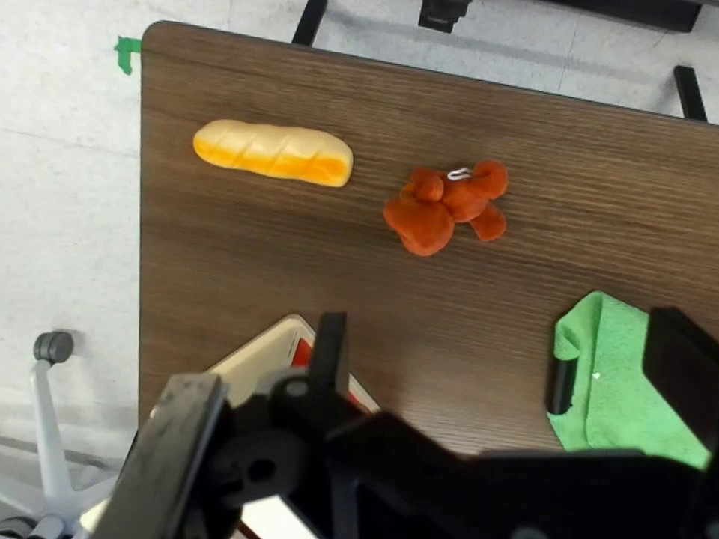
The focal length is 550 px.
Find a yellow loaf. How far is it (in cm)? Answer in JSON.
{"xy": [272, 150], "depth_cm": 34.4}
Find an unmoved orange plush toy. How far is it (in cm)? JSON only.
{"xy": [441, 201], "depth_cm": 33.2}
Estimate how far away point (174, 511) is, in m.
0.077
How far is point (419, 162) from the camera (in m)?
0.367
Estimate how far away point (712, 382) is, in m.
0.122
